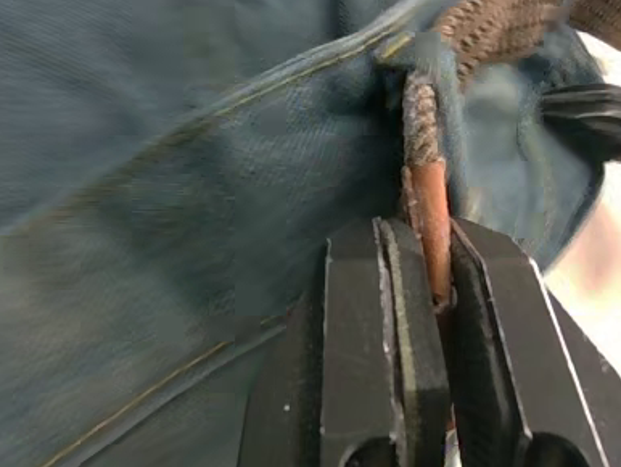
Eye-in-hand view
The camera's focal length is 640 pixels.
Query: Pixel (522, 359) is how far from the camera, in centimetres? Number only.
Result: 6.3
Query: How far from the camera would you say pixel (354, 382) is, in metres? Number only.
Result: 0.061
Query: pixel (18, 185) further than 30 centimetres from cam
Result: no
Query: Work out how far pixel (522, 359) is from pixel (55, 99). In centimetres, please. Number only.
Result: 11.7
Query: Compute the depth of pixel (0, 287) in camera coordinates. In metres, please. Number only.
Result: 0.126
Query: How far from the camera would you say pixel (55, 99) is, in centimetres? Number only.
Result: 14.2
